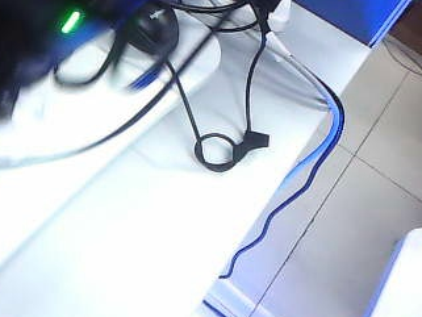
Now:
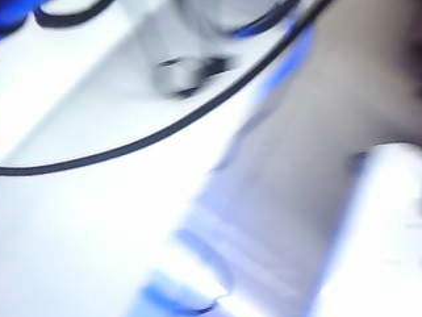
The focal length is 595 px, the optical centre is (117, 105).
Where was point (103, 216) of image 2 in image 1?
[136, 278]
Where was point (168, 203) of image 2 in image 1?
[199, 271]
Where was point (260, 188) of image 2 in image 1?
[297, 268]
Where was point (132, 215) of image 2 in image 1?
[163, 279]
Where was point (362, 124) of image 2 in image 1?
[405, 210]
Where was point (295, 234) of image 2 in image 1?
out of view
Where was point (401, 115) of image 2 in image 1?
out of view
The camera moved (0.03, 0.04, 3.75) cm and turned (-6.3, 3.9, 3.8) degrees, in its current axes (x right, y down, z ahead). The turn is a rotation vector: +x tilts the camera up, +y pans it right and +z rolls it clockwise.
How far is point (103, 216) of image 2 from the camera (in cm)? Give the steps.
Match in image 1: (136, 278)
Lens distortion: small
Without the rotation = (136, 278) rotated by (6.3, -3.9, -3.8) degrees = (105, 209)
Shift in y = 209 − 216 = -7 px, too small to triangulate
Estimated depth ≈ 47.9 cm
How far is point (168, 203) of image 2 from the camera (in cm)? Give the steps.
Match in image 1: (199, 271)
Lens distortion: small
Without the rotation = (199, 271) rotated by (6.3, -3.9, -3.8) degrees = (165, 197)
Shift in y = 197 − 203 = -6 px, too small to triangulate
Estimated depth ≈ 50.2 cm
